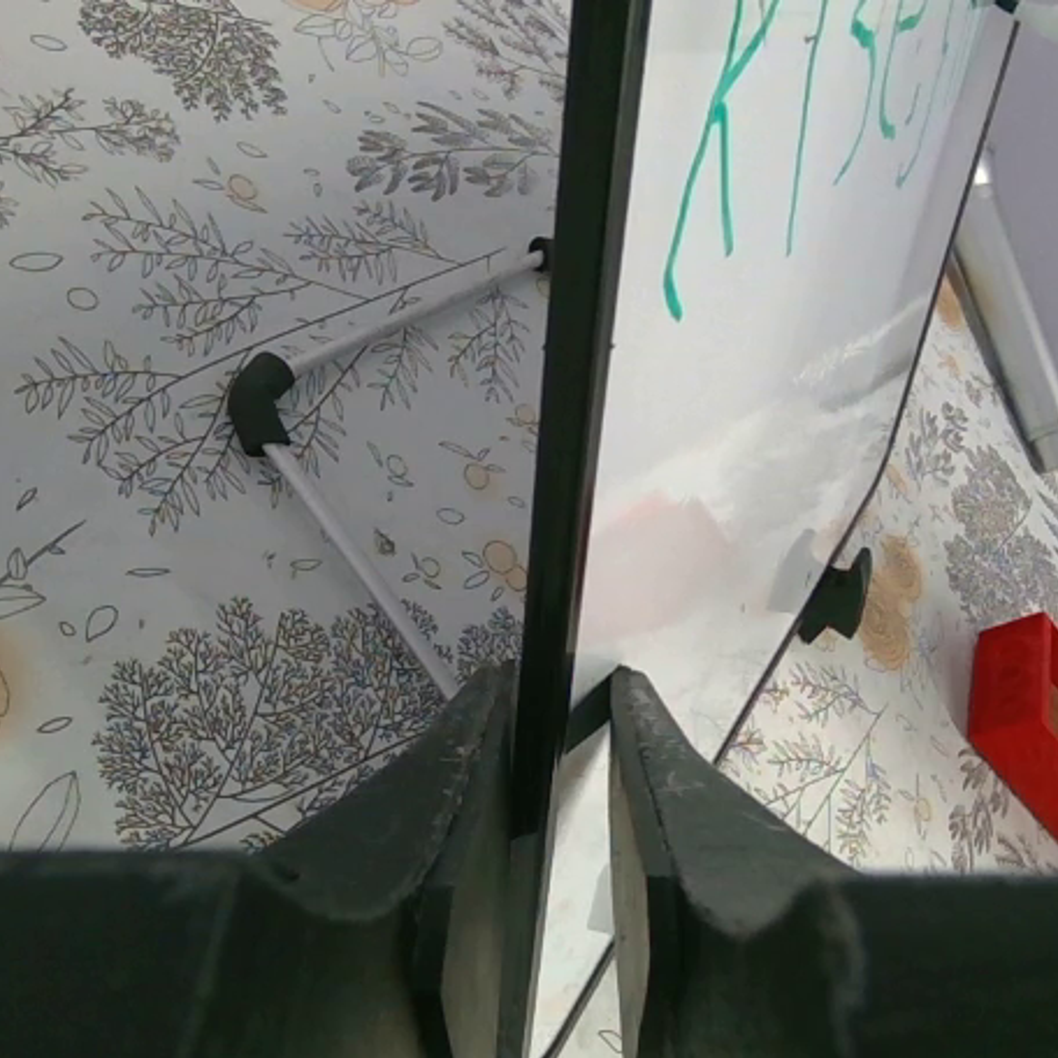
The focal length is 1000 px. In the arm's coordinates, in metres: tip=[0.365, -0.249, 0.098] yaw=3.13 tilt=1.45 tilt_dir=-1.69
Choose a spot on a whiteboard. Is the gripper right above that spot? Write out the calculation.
Whiteboard: pixel (815, 98)
Spot straight below the gripper: (556, 692)
Error right in the image: about -0.008 m (measured in the arm's xy plane; from this camera angle, the point appears right of the landing spot)
Error up in the image: about 0.065 m
Image right, in the arm's axes = (cos(yaw), sin(yaw)) = (cos(3.13), sin(3.13)) = (-1.000, 0.012)
Image up, in the arm's axes = (-sin(yaw), cos(yaw)) = (-0.012, -1.000)
Move = error right * image right + error up * image up = -0.008 * (-1.000, 0.012) + 0.065 * (-0.012, -1.000) = (0.007, -0.065) m
New position = tip + move = (0.365, -0.249) + (0.007, -0.065) = (0.372, -0.314) m
Distance to move = sqrt(0.007^2 + (-0.065)^2) = 0.065 m
Lined up (within 0.02 m)? 0.065 >= 0.02, so no
